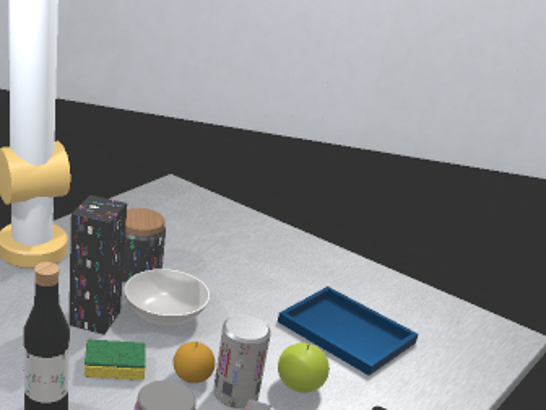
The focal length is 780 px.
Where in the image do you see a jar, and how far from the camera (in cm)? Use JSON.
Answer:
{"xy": [143, 241], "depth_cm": 130.0}

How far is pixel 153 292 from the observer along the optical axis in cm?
131.0

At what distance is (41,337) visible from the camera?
93.4 centimetres

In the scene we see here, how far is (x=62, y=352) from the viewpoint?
958 millimetres

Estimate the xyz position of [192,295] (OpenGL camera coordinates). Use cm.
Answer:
(-13.4, -15.3, -130.8)

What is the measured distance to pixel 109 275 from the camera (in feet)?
3.81

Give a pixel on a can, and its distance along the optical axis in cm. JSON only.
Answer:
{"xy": [241, 360], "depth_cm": 105.4}

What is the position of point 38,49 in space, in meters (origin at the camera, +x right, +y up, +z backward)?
(-0.363, 0.243, -1.187)

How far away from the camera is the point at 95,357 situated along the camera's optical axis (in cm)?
110.0

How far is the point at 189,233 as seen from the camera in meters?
1.54

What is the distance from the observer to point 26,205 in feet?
4.29

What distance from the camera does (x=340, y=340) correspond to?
1285 mm
